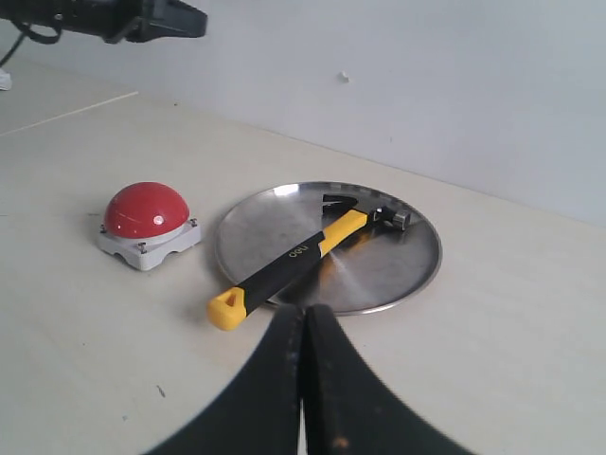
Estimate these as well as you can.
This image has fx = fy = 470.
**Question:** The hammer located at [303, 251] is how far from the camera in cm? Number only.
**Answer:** 46.9

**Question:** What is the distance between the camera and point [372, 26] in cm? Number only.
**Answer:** 63.5

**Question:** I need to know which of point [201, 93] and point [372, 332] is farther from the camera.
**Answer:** point [201, 93]

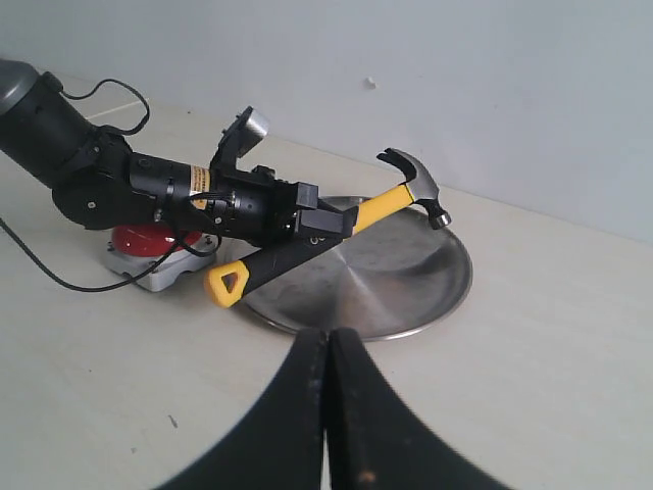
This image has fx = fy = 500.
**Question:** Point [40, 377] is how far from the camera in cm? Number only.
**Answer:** 41.6

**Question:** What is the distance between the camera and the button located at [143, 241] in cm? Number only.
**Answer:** 48.3

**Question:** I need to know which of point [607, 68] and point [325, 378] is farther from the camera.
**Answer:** point [607, 68]

